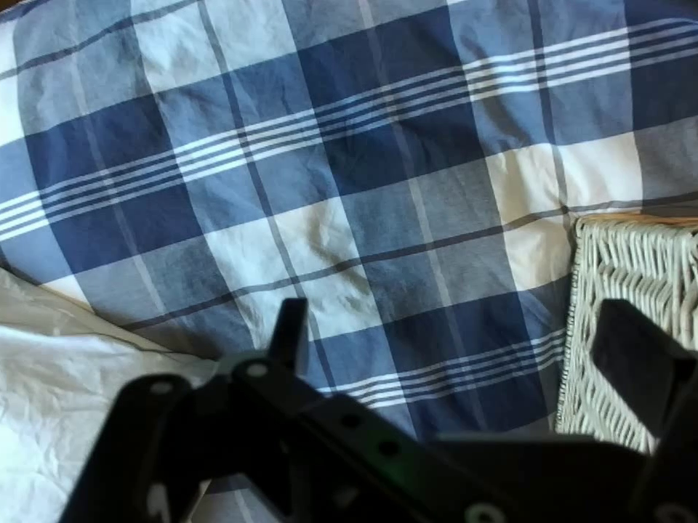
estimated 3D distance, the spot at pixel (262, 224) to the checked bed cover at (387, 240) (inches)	5
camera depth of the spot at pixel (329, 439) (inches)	3
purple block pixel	Not in frame.
